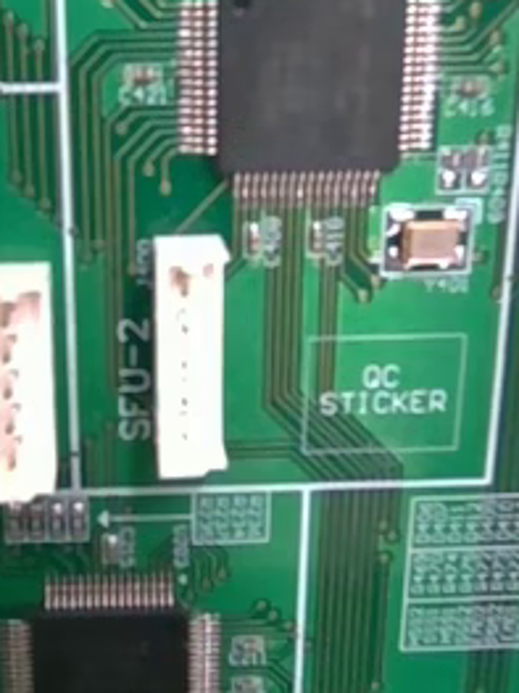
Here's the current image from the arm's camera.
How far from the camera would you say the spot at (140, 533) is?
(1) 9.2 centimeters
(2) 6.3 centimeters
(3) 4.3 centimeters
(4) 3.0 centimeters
2

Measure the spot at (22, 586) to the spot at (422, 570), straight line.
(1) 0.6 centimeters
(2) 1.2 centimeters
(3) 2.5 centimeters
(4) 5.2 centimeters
3

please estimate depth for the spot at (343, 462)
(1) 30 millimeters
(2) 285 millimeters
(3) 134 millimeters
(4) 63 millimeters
4

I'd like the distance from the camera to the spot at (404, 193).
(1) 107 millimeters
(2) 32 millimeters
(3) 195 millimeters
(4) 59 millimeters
4

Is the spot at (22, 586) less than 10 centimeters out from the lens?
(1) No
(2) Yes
2

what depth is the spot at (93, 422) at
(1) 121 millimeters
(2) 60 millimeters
2

